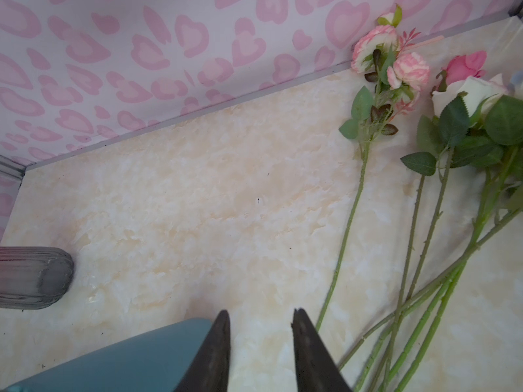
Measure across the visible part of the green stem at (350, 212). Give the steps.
Physical size ≈ 25.2 cm
Opposite edges: (320, 326), (369, 145)
Size in pixels = √((369 − 320)² + (326 − 145)²) = 188 px
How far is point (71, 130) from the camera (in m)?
0.533
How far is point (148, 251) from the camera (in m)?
0.397
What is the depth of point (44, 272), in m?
0.378
